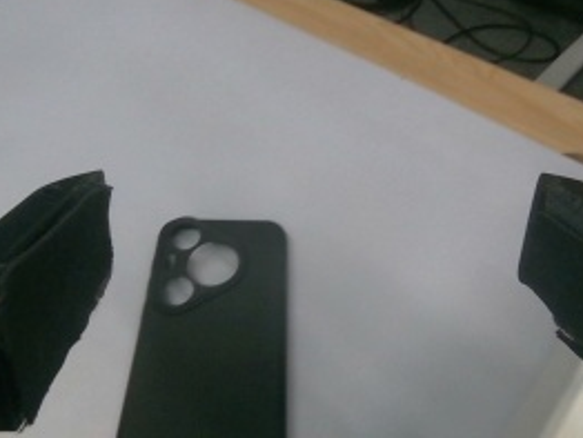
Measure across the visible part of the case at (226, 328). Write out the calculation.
Real size: about 7.5 cm
Endpoints: (141, 327), (285, 330)
Size in the image = sqrt((285 - 141)^2 + (330 - 327)^2) = 144 px
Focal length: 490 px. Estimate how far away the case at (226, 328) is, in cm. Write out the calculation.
Distance from the camera = focal length * real size / size in the image = 490 * 7.5 / 144 = 25.5 cm
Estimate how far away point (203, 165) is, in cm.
34.2
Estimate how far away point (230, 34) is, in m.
0.455
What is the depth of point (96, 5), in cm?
49.6
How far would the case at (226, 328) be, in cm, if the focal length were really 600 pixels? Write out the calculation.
Distance from the camera = focal length * real size / size in the image = 600 * 7.5 / 144 = 31.2 cm
